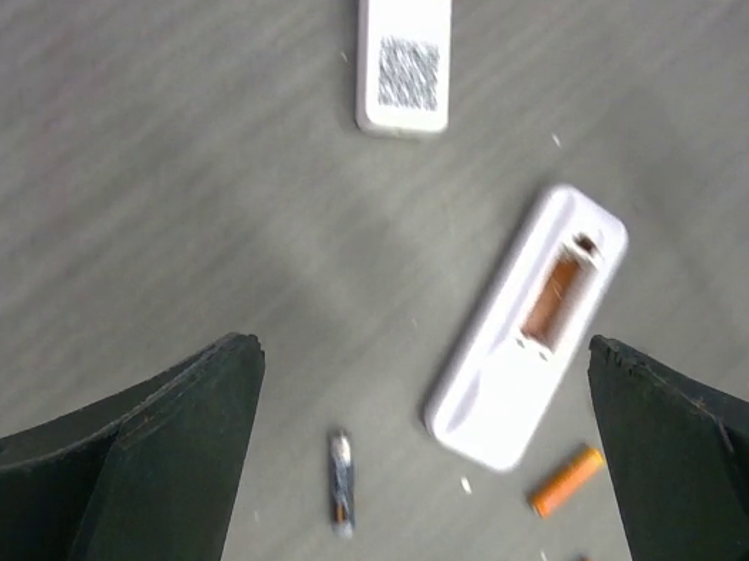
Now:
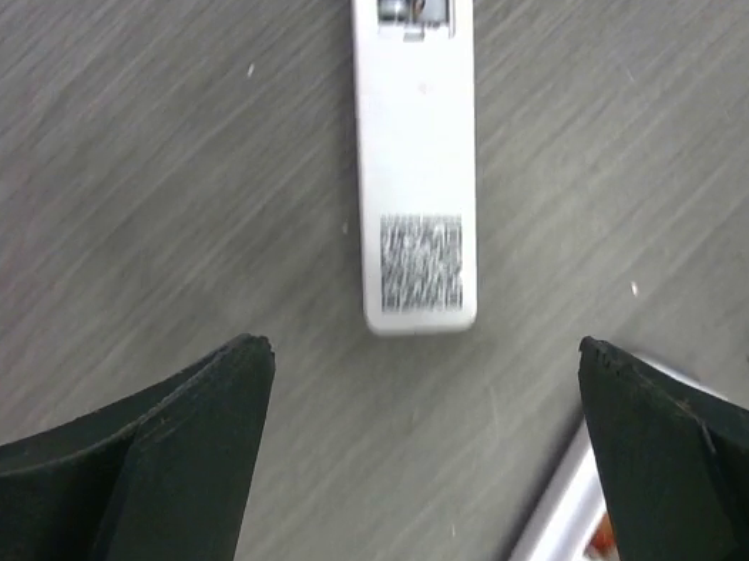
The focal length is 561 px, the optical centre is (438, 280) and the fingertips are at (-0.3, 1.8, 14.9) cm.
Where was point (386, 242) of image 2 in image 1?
[384, 53]
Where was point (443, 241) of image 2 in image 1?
[425, 60]
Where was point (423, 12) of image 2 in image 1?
out of view
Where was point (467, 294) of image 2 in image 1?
[441, 104]
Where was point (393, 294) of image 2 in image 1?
[386, 92]
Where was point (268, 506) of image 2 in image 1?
[264, 283]
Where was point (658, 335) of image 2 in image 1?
[575, 177]
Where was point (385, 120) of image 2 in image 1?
out of view
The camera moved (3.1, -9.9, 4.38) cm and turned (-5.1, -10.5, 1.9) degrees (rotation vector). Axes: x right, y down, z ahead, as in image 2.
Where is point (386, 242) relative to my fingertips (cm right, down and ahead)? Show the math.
Same point in image 1: (384, 53)
Lens distortion: small
Without the rotation = (384, 53) rotated by (5.1, 10.5, -1.9) degrees = (478, -7)
Shift in y = -7 − 242 = -249 px
Pixels from centre = -7 − 280 = -287 px
Depth = (focal length × move down − pixels from centre × move ahead) ÷ shift = (561 × (-9.9) − (-287) × 4.38) ÷ (-249) = (-5553.9 − (-1257.06)) ÷ (-249) = -4296.84 ÷ (-249) = 17.3 cm
Right of the camera = (x − centre x) × depth ÷ focal length = (386 − 438) × 17.3 ÷ 561 = -1.6 cm
Down from the camera = (y − centre y) × depth ÷ focal length = (242 − 280) × 17.3 ÷ 561 = -1.2 cm
From the fingertips = (right, down, depth) − fingertips = (-1.6, -1.2, 17.3) − (-0.3, 1.8, 14.9) = (-1.3, -3.0, 2.4) cm
Is that point where the fingertips would close? no
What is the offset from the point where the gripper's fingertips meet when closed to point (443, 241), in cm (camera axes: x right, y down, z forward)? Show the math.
Same point in image 1: (425, 60)
Lens distortion: small
Without the rotation = (425, 60) rotated by (5.1, 10.5, -1.9) degrees = (522, -4)
Shift in y = -4 − 241 = -245 px
Pixels from centre = -4 − 280 = -284 px
Depth = (focal length × move down − pixels from centre × move ahead) ÷ shift = (561 × (-9.9) − (-284) × 4.38) ÷ (-245) = (-5553.9 − (-1243.92)) ÷ (-245) = -4309.98 ÷ (-245) = 17.6 cm
Right of the camera = (x − centre x) × depth ÷ focal length = (443 − 438) × 17.6 ÷ 561 = 0.2 cm
Down from the camera = (y − centre y) × depth ÷ focal length = (241 − 280) × 17.6 ÷ 561 = -1.2 cm
From the fingertips = (right, down, depth) − fingertips = (0.2, -1.2, 17.6) − (-0.3, 1.8, 14.9) = (0.5, -3.0, 2.7) cm
Is that point where the fingertips would close? no
